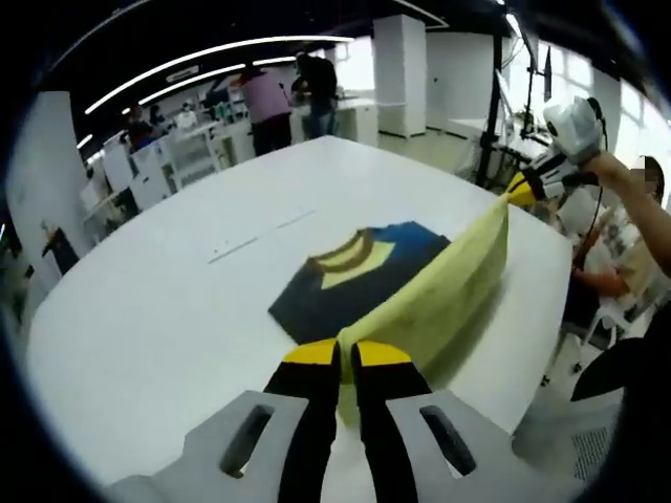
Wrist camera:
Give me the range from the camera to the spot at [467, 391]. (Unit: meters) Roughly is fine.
Depth: 0.20m.
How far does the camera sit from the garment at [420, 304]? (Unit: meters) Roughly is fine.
It's about 0.14m away.
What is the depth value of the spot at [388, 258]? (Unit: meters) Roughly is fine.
0.39m.
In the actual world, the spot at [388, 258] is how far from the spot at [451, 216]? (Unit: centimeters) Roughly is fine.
Approximately 22cm.
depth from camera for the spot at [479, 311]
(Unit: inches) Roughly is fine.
About 11in.
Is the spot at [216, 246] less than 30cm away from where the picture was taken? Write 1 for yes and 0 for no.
0
